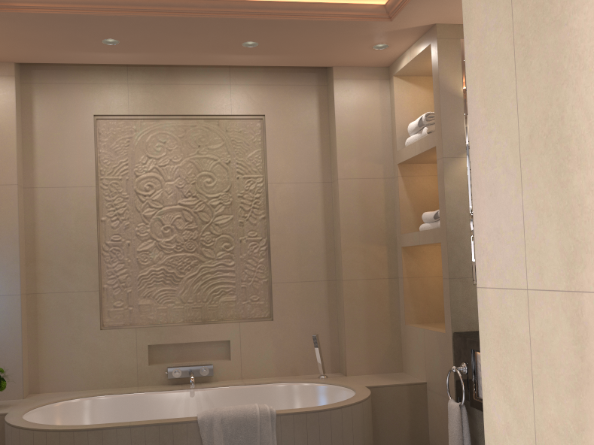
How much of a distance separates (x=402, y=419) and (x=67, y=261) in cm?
220

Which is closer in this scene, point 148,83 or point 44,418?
point 44,418

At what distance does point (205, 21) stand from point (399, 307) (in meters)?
2.09

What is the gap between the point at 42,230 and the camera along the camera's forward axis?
4.00 m

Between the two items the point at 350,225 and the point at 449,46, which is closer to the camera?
the point at 449,46

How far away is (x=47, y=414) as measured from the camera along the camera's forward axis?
3600 mm

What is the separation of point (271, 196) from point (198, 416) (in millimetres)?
1642

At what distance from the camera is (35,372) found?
3926 millimetres

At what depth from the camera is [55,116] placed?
406 centimetres

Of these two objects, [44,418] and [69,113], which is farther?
[69,113]

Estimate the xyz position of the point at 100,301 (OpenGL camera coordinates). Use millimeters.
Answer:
(-1204, -487, -4047)

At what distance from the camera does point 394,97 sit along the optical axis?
14.0 feet

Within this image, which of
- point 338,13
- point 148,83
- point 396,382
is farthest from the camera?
point 148,83

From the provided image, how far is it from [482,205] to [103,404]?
10.00ft

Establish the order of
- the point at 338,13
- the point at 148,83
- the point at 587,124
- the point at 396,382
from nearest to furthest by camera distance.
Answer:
the point at 587,124 < the point at 338,13 < the point at 396,382 < the point at 148,83

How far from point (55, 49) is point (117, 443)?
217cm

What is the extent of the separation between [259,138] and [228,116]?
9.5 inches

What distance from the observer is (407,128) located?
168 inches

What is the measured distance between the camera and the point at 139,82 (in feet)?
13.7

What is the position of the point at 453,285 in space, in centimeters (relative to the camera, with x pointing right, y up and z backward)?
(82, -33, -352)

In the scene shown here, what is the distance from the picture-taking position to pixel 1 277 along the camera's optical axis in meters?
3.79

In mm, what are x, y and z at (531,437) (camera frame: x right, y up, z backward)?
(436, -401, -1239)

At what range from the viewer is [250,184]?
4.30 metres
